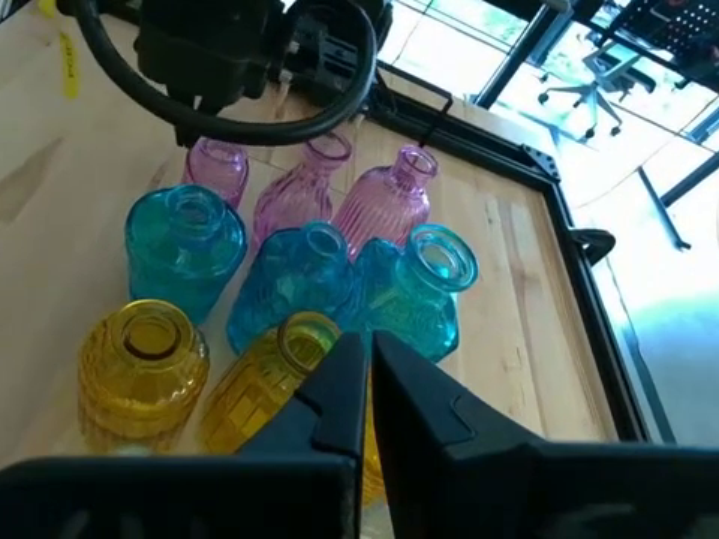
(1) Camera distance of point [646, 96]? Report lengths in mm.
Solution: Around 3502mm.
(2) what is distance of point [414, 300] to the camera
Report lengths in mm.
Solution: Around 279mm.
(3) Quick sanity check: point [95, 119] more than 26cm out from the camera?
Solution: Yes.
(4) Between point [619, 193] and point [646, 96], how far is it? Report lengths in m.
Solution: Around 0.887m.
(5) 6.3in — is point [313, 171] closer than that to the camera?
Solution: No.
